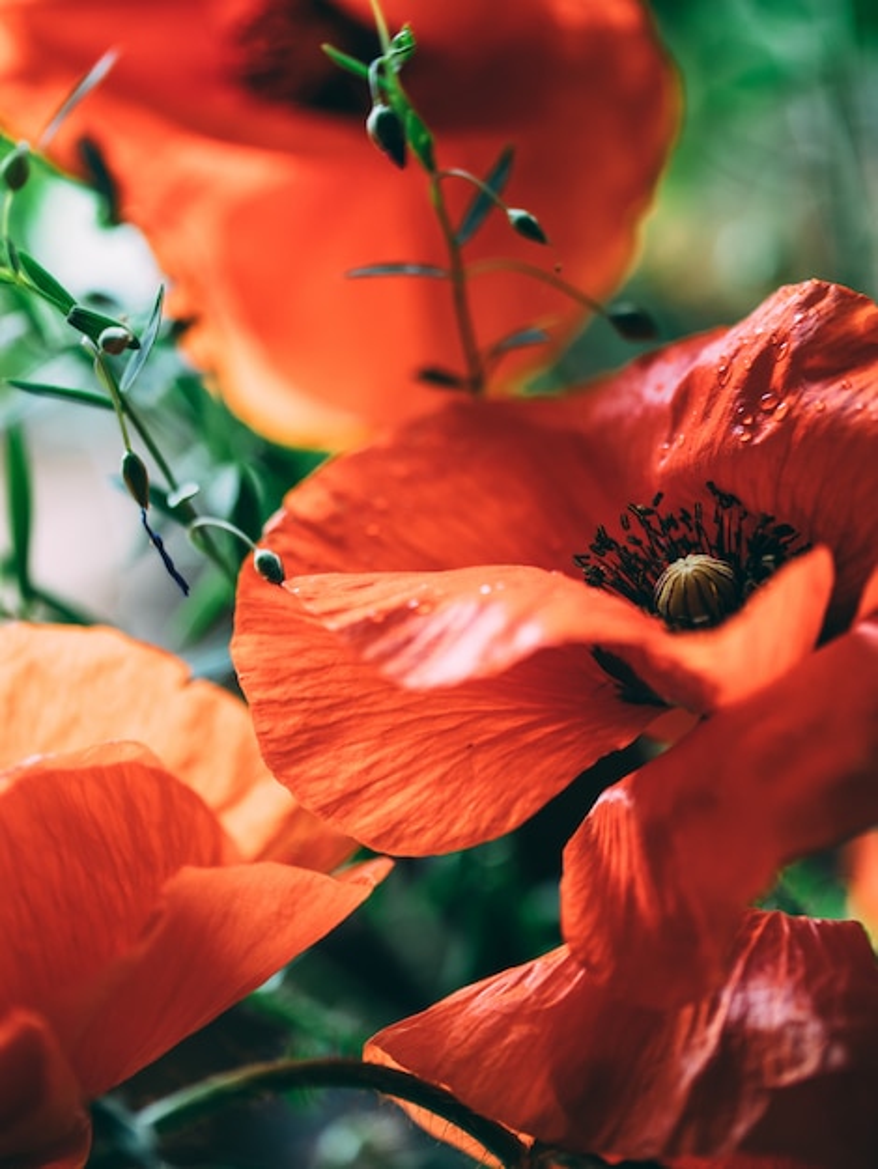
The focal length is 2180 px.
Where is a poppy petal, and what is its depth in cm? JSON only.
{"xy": [563, 617], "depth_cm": 17.3}
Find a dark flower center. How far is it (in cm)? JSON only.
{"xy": [690, 559], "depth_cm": 21.4}
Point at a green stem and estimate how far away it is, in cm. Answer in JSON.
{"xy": [331, 1078], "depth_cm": 19.9}
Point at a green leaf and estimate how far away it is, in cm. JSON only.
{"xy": [144, 346], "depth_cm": 20.6}
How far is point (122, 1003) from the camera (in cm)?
19.3
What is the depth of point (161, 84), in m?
0.272
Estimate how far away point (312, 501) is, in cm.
22.1
